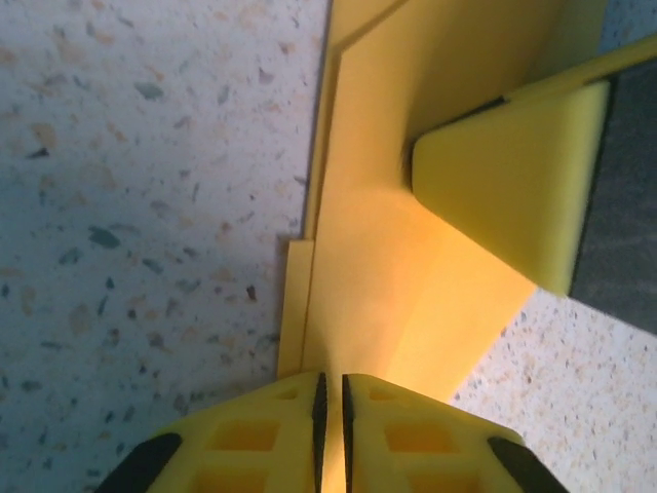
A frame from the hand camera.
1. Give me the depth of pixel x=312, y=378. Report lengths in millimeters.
about 84 mm
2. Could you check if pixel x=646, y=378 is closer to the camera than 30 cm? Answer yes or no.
yes
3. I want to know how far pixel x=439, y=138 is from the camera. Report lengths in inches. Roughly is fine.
about 3 in
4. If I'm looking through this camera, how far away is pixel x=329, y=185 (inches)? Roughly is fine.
about 3 in
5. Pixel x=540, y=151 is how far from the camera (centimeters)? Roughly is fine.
about 6 cm
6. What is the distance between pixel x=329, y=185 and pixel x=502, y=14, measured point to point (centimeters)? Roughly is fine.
about 7 cm
